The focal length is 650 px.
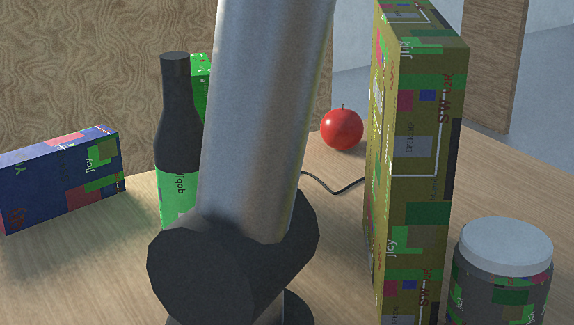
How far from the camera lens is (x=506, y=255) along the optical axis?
52.8 cm

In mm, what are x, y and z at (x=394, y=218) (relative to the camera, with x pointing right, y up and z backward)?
(94, -49, -563)

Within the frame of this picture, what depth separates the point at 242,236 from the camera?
488 mm

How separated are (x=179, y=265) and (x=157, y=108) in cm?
76.3

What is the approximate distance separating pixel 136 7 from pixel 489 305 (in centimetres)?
83.4

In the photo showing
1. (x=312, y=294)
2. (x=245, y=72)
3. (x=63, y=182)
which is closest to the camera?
(x=245, y=72)

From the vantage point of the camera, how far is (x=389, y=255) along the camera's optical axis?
0.579m

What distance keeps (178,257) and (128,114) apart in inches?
29.51

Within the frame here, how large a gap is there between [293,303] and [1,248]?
14.54 inches

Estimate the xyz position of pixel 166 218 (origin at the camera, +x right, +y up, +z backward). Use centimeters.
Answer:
(-12.9, -6.0, -69.5)

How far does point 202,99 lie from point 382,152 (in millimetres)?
266

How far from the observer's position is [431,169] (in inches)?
21.34

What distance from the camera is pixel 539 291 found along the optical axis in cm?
53.2

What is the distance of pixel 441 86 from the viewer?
0.510 meters

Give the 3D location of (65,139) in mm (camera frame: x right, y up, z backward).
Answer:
(-279, 29, -817)

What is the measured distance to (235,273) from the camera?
0.477 meters

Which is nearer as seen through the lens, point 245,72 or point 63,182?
point 245,72

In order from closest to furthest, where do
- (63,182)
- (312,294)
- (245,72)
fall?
(245,72)
(312,294)
(63,182)

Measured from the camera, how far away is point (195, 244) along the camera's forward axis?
1.593 ft

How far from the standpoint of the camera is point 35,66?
1084mm

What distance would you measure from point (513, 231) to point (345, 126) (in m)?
0.424
